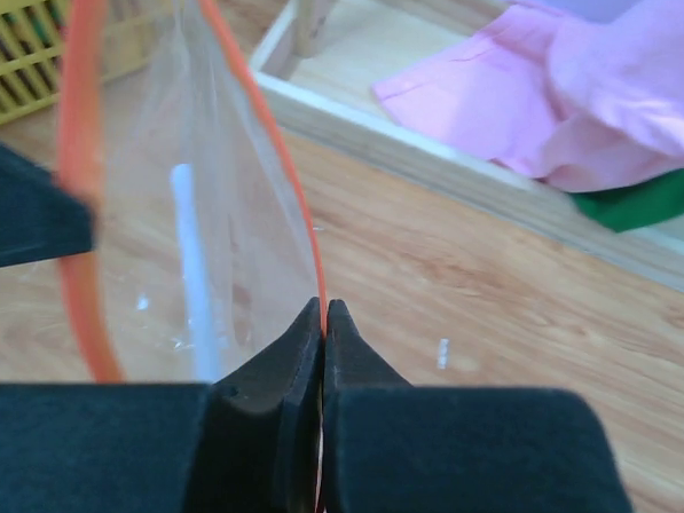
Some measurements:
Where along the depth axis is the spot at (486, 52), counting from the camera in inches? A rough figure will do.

20 inches or so.

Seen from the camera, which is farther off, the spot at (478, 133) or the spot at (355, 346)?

The spot at (478, 133) sits farther back.

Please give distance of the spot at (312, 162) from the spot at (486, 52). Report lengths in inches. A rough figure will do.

My estimate is 10 inches.

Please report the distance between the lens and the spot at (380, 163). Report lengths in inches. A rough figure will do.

I'd say 17 inches.

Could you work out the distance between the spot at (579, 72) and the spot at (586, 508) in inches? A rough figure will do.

The distance is about 11 inches.

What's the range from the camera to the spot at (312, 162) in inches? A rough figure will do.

Looks like 17 inches.

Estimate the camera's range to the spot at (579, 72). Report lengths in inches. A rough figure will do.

Maybe 10 inches.

